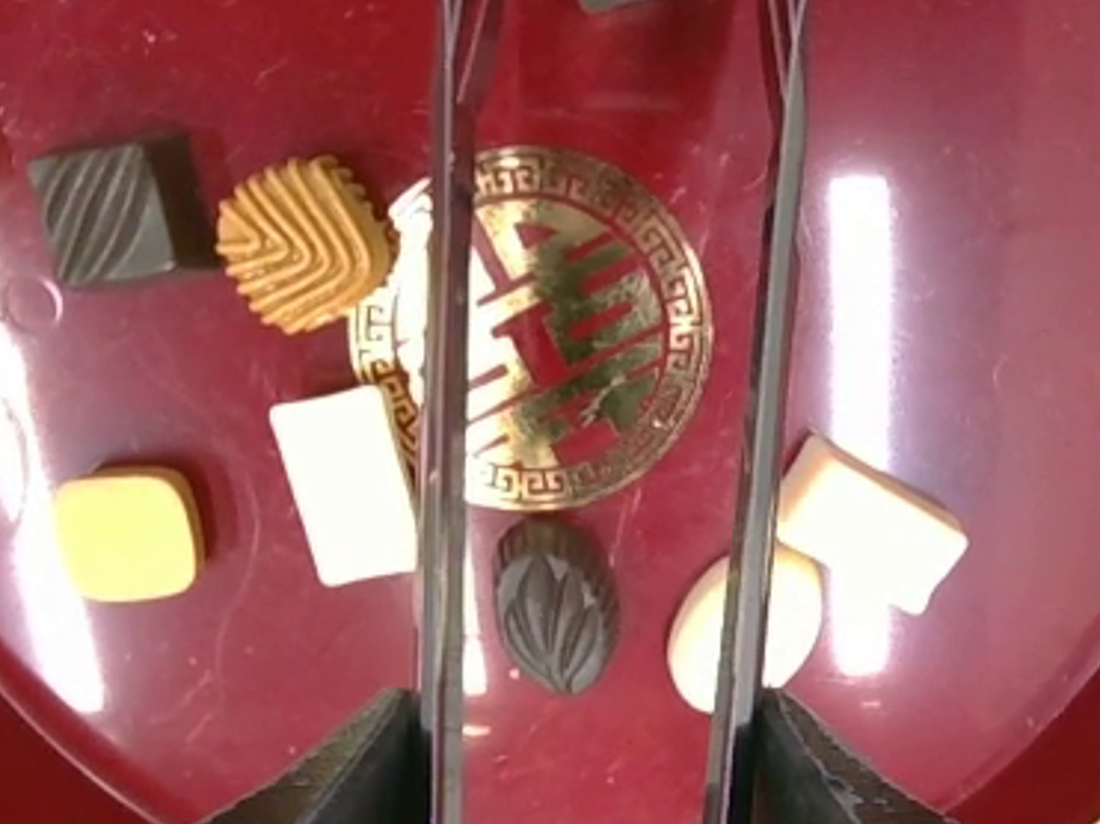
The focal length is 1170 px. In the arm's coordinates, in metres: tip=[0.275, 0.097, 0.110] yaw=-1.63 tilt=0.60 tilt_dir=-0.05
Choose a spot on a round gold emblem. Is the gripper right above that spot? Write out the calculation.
Round gold emblem: at (591, 324)
Going straight down, the gripper lands at: (595, 530)
Offset right in the image ≈ 0.000 m
Offset up in the image ≈ 0.041 m
Image right, in the arm's axes = (cos(yaw), sin(yaw)) = (cos(-1.63), sin(-1.63)) = (-0.059, -0.998)
Image up, in the arm's axes = (-sin(yaw), cos(yaw)) = (0.998, -0.059)
Move = offset right · image right + offset up · image up = 0.000 · (-0.059, -0.998) + 0.041 · (0.998, -0.059) = (0.041, -0.002) m
New position = tip + move = (0.275, 0.097) + (0.041, -0.002) = (0.316, 0.095) m
Length of the move = √(0.041² + (-0.002)²) = 0.041 m
Lined up (within 0.02 m)? 0.041 ≥ 0.02, so no
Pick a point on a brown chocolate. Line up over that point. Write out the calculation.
Brown chocolate: at (558, 606)
Going straight down, the gripper lands at: (595, 530)
Offset right in the image ≈ -0.006 m
Offset up in the image ≈ -0.012 m
Image right, in the arm's axes = (cos(yaw), sin(yaw)) = (cos(-1.63), sin(-1.63)) = (-0.059, -0.998)
Image up, in the arm's axes = (-sin(yaw), cos(yaw)) = (0.998, -0.059)
Move = offset right · image right + offset up · image up = -0.006 · (-0.059, -0.998) + (-0.012) · (0.998, -0.059) = (-0.012, 0.007) m
New position = tip + move = (0.275, 0.097) + (-0.012, 0.007) = (0.263, 0.104) m
Length of the move = √((-0.012)² + 0.007²) = 0.014 m
Lined up to begin with (within 0.02 m)? 0.014 < 0.02, so yes
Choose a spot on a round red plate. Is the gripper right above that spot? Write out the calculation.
Round red plate: at (1098, 211)
Going straight down, the gripper lands at: (595, 530)
Offset right in the image ≈ 0.096 m
Offset up in the image ≈ 0.064 m
Image right, in the arm's axes = (cos(yaw), sin(yaw)) = (cos(-1.63), sin(-1.63)) = (-0.059, -0.998)
Image up, in the arm's axes = (-sin(yaw), cos(yaw)) = (0.998, -0.059)
Move = offset right · image right + offset up · image up = 0.096 · (-0.059, -0.998) + 0.064 · (0.998, -0.059) = (0.058, -0.100) m
New position = tip + move = (0.275, 0.097) + (0.058, -0.100) = (0.333, -0.003) m
Length of the move = √(0.058² + (-0.100)²) = 0.116 m
Lined up (within 0.02 m)? 0.116 ≥ 0.02, so no
